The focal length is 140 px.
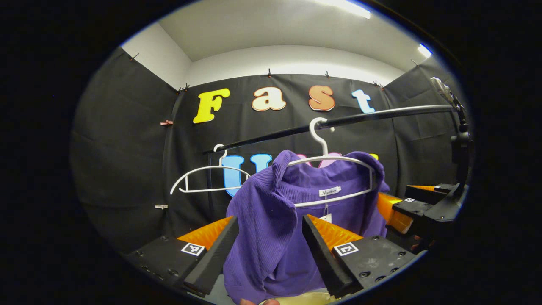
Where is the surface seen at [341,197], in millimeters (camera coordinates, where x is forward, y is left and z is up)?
(258, -157, -110)

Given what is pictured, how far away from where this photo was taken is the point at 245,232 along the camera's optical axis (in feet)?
0.639

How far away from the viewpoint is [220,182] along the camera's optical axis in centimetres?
79.8

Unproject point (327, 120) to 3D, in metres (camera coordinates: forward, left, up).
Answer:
(0.260, -0.119, 0.080)

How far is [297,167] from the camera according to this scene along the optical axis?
0.856ft

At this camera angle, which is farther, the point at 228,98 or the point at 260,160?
the point at 228,98

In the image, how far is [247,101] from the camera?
89.4 centimetres

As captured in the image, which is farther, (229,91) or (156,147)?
(229,91)

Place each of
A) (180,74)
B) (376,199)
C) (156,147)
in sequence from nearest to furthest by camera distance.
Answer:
(376,199) < (156,147) < (180,74)

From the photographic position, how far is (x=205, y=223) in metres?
0.766

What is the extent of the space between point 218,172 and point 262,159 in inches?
11.71

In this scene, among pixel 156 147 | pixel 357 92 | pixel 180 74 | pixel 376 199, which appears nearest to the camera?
pixel 376 199

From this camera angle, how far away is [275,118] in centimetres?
86.0

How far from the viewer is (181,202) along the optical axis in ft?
2.558

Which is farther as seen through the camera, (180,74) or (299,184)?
(180,74)

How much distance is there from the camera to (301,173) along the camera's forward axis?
270 mm

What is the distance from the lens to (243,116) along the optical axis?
34.39 inches

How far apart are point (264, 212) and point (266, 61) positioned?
1810mm

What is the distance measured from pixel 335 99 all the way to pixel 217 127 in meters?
0.894

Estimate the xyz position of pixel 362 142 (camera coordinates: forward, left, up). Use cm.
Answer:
(78.8, -64.5, 8.8)

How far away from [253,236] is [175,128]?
1.080 m

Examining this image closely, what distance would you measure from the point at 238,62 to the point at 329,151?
5.393 feet

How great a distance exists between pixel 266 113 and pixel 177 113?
764mm
